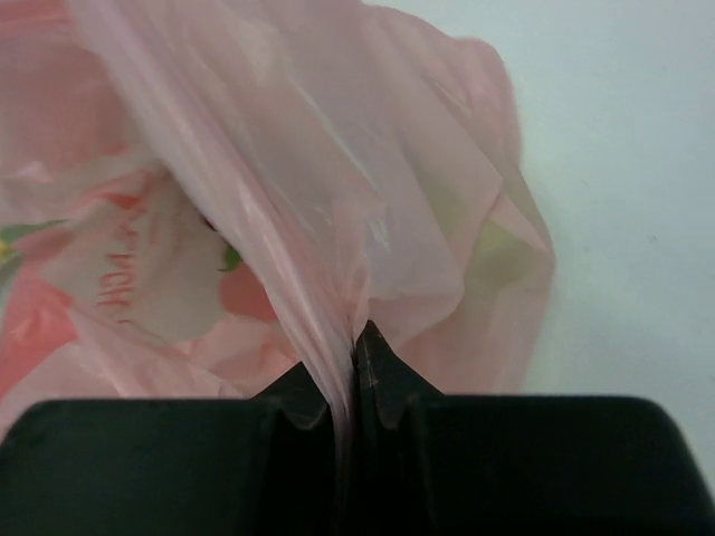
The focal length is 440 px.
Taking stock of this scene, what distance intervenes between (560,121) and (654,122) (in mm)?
58

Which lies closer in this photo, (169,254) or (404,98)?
(169,254)

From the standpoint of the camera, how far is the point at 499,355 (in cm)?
26.9

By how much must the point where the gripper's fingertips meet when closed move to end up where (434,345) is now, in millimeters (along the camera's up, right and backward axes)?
(-27, 49, -118)

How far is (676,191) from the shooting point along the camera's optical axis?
27.6cm

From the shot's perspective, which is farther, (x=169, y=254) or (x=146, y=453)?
(x=169, y=254)

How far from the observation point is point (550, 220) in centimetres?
28.5

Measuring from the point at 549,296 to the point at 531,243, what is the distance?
0.035 metres

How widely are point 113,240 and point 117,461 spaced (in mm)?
242

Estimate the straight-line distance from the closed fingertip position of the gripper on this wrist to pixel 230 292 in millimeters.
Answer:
131

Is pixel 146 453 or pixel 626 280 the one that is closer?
pixel 146 453

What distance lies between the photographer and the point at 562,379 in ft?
0.862

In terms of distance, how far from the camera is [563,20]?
1.030 ft

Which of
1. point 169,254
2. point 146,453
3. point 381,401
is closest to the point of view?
point 146,453

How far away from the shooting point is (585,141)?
0.293 m

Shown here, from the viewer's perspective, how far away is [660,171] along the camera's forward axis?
0.280 meters

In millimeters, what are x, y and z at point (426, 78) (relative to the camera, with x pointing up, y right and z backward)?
(128, 50, -299)

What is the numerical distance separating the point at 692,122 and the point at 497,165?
0.128 metres

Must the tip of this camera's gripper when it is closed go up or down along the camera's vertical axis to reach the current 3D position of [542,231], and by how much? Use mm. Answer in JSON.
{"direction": "up", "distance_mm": 43}

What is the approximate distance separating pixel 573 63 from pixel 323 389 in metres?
0.320

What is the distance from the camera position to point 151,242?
0.248 metres

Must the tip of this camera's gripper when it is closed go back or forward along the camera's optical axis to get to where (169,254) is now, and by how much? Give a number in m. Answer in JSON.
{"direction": "forward", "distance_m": 0.102}

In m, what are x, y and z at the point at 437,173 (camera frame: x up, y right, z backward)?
(0.059, 0.054, -0.282)

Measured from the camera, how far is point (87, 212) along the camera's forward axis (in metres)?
0.237

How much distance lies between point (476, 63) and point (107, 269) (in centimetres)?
27.6

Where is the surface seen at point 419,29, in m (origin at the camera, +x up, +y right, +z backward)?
(0.171, 0.048, -0.315)

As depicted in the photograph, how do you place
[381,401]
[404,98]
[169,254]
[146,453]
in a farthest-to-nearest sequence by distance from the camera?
[404,98], [169,254], [381,401], [146,453]
